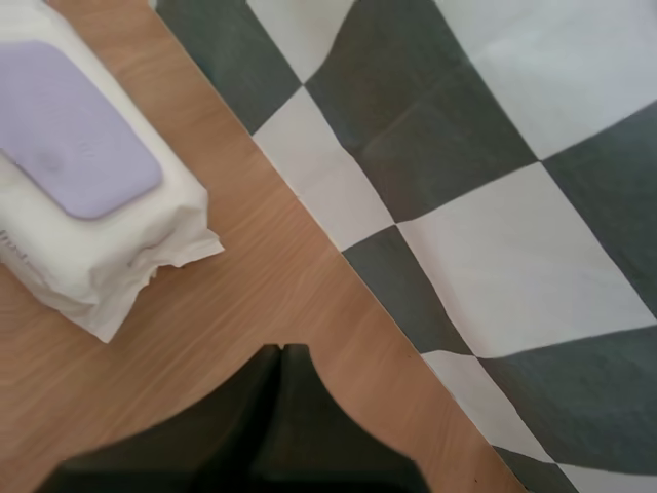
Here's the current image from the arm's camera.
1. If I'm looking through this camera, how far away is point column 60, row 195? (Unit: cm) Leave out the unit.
21.8
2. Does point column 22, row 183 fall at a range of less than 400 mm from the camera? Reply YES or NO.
YES
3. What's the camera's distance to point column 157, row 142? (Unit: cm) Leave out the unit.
26.9
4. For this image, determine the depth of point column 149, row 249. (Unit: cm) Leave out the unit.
25.9
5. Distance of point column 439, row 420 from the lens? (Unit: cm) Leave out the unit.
46.0
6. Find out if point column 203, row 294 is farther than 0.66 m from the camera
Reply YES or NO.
NO
